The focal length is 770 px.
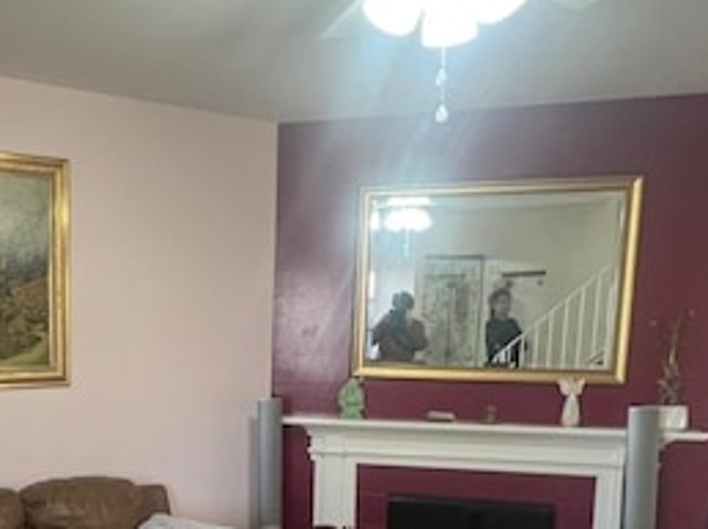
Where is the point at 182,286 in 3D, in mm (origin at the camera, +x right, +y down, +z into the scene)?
(-806, 100, 3588)

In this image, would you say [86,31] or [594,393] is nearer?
[86,31]

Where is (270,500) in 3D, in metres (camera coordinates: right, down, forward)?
(-0.38, 1.09, 3.48)

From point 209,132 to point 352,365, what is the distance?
1.30 m

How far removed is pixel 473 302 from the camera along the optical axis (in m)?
3.78

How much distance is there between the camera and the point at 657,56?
10.7 ft

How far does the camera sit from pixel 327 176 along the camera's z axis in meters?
3.93

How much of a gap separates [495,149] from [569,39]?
34.5 inches

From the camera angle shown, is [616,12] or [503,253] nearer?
[616,12]

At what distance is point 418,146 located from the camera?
3.90 meters

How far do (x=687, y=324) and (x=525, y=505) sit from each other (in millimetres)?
1009

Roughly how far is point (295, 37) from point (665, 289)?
200 centimetres

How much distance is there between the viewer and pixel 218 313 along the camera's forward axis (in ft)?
12.2

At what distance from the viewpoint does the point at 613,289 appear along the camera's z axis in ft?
12.3

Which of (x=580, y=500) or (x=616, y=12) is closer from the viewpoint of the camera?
(x=616, y=12)

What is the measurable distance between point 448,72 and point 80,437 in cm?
208

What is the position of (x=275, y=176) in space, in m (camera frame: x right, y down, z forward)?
(-0.41, -0.41, 3.96)

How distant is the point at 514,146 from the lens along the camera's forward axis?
384cm

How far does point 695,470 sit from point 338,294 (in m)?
1.72

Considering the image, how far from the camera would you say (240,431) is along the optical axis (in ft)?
12.3

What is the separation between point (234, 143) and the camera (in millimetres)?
3826
